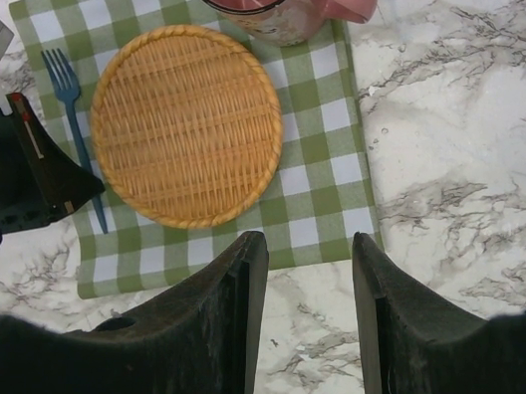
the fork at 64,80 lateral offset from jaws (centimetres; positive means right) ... -24.2
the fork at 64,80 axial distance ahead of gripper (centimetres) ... 26.2
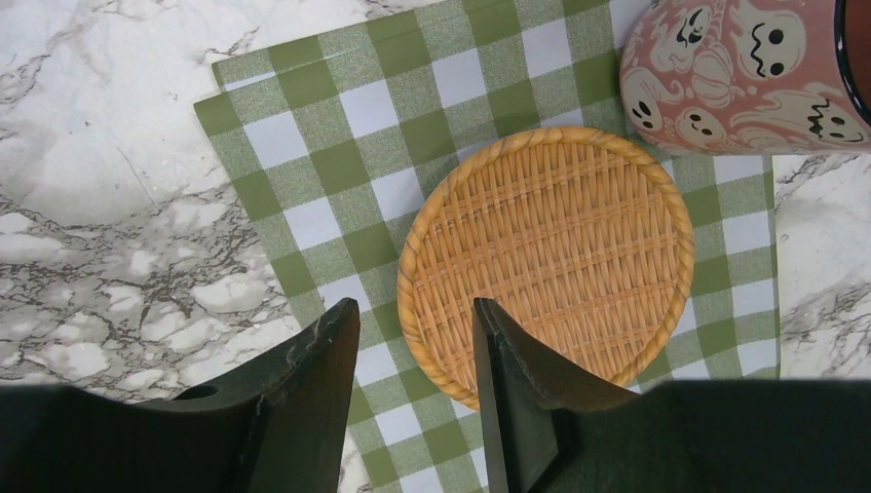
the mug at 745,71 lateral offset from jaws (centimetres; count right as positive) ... 12.0
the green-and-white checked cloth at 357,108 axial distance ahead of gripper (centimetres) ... 12.4
